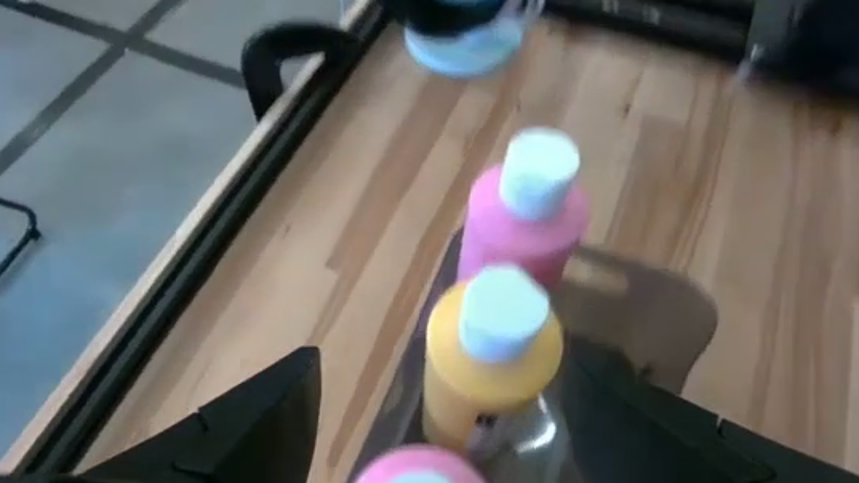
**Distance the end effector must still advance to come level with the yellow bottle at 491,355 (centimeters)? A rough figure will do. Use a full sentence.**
The approach-axis offset between the TCP and the yellow bottle at 491,355 is 6 centimeters.

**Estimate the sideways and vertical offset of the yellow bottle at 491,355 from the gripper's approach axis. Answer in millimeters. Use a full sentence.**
To center the yellow bottle at 491,355 on the tool axis, the gripper moves 22 millimeters right and 26 millimeters down.

